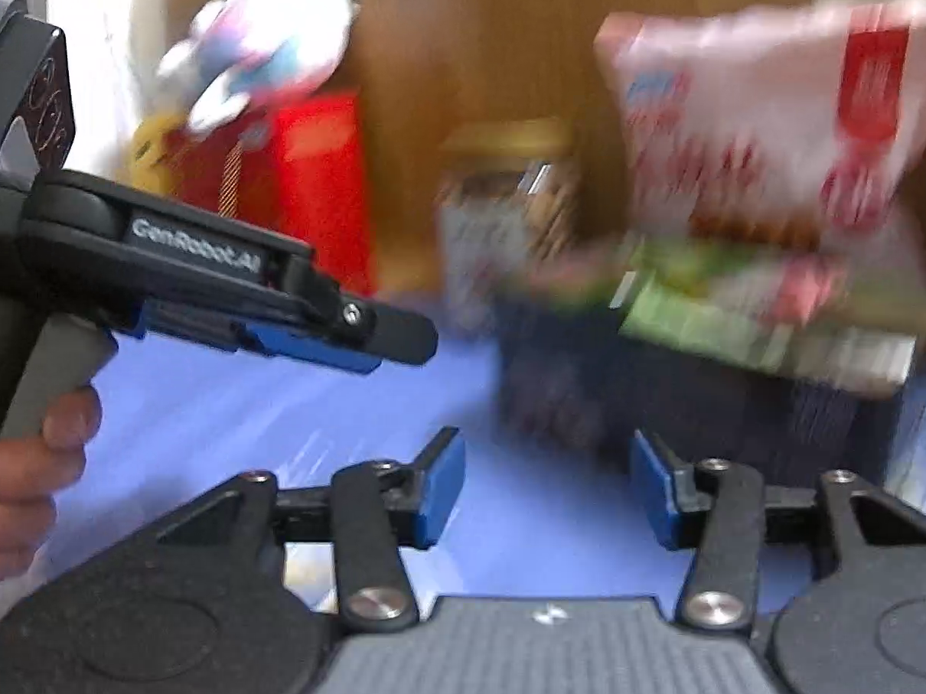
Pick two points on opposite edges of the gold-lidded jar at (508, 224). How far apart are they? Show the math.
Physical span ≈ 9.9 cm
Opposite edges: (438, 227), (574, 223)
Span in the image = √((574 - 438)² + (227 - 223)²) = 136 px
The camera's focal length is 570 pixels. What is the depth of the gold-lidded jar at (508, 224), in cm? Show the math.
Depth = focal length · physical span / span in the image = 570 · 9.9 / 136 = 41.5 cm
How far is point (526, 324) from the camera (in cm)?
26.8
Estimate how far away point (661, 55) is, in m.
0.345
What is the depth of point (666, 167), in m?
0.356
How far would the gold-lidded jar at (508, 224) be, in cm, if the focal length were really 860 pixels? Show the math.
Depth = focal length · physical span / span in the image = 860 · 9.9 / 136 = 62.6 cm
